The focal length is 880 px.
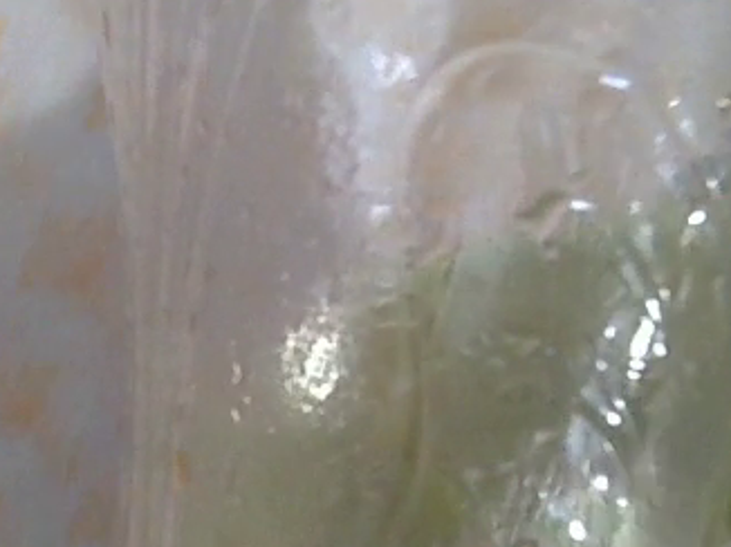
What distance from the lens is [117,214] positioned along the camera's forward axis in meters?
0.48

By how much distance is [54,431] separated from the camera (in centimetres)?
52.2

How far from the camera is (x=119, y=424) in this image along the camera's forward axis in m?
0.55

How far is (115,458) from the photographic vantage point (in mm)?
555

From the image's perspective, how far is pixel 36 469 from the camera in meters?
0.53

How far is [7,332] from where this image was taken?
47.6cm

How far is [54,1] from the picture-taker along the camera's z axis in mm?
410
